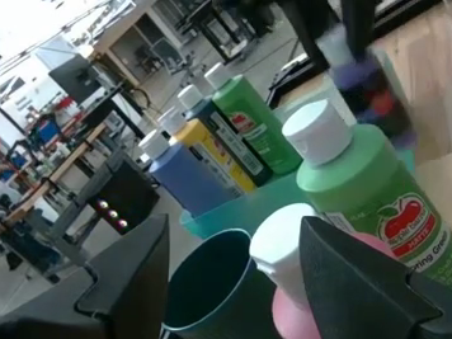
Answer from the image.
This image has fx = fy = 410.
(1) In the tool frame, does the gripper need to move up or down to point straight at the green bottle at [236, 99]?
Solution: To aim directly at the green bottle at [236, 99], the end effector must shift, in its own frame, down.
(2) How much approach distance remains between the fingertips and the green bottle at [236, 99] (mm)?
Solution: Approximately 400 mm.
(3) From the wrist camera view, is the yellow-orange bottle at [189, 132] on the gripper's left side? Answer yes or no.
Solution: yes
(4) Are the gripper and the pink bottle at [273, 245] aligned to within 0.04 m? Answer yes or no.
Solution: yes
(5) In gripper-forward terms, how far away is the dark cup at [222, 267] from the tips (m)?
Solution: Roughly 0.166 m.
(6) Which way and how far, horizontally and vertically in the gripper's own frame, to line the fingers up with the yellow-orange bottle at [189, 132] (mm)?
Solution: Move the gripper 29 mm left and 68 mm down.
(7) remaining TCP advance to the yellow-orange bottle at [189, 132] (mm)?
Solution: 368 mm along the approach axis.
